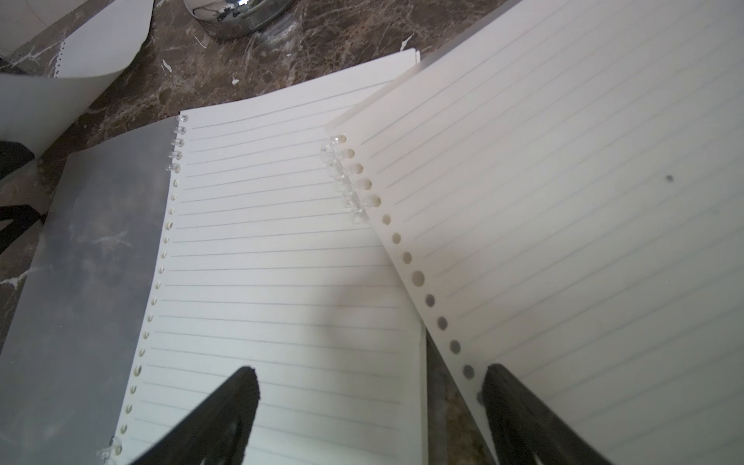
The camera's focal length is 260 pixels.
The off-center distance of the lined page seen at (551, 159) from the gripper centerline is 7.8 centimeters right.
In the gripper's frame, the lined page seen at (551, 159) sits relative to its pointing line, up or down, at 6.4 centimeters up.
